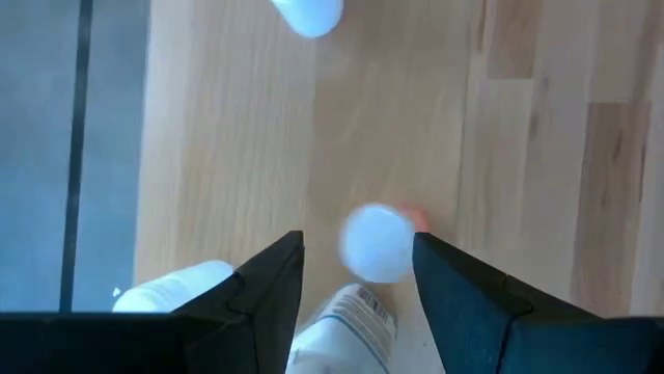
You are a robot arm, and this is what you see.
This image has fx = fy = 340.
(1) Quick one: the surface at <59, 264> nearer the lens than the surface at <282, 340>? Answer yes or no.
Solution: no
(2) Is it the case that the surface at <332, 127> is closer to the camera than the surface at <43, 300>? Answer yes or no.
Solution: yes
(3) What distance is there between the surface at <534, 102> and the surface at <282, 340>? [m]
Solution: about 0.308 m
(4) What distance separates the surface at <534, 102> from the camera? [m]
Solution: about 0.293 m
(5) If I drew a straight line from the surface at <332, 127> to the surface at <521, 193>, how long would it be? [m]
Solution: about 0.203 m
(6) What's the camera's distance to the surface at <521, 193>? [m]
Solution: about 0.296 m
